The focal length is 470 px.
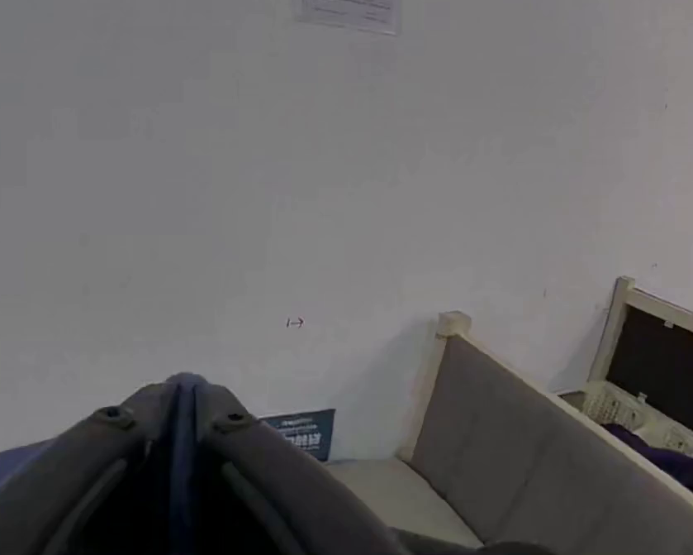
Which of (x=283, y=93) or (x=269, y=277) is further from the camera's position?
(x=269, y=277)

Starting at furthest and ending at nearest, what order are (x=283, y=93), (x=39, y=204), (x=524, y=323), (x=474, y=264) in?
(x=524, y=323)
(x=474, y=264)
(x=283, y=93)
(x=39, y=204)

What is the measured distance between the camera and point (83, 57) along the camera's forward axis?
1.901 ft

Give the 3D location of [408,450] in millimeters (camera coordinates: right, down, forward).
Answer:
(162, 400, 1079)

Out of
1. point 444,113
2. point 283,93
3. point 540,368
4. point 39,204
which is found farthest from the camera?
point 540,368

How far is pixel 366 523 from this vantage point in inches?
2.67

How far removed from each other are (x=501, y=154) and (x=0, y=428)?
1191 mm

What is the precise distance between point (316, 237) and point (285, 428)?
0.418 metres

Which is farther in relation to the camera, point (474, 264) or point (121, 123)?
point (474, 264)

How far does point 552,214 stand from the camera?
118.8cm

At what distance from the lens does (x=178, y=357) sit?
0.822m

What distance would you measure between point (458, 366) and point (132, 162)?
737 mm

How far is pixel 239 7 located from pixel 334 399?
0.800 metres

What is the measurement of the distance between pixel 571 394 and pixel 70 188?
5.306ft

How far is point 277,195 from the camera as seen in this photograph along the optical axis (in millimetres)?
809

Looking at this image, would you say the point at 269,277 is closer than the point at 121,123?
No

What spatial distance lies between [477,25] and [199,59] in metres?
0.612

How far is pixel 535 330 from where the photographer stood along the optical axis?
129.7cm

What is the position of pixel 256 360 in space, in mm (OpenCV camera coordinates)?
(-167, 162, 899)

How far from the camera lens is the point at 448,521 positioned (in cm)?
86.1

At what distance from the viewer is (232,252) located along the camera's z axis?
80.3 cm

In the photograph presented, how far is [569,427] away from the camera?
711 millimetres

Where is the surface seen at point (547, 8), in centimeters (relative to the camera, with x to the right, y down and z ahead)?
(54.7, -60.7, 99.9)
